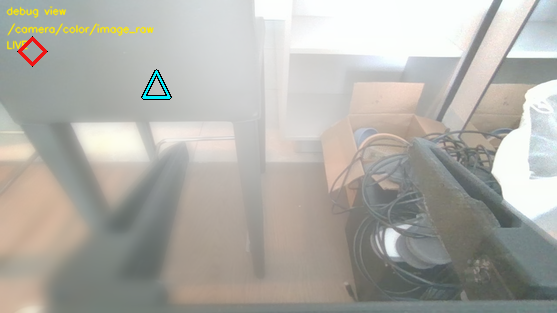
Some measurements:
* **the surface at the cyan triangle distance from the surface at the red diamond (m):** 0.150
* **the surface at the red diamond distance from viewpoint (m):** 0.351
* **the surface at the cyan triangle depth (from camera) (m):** 0.392
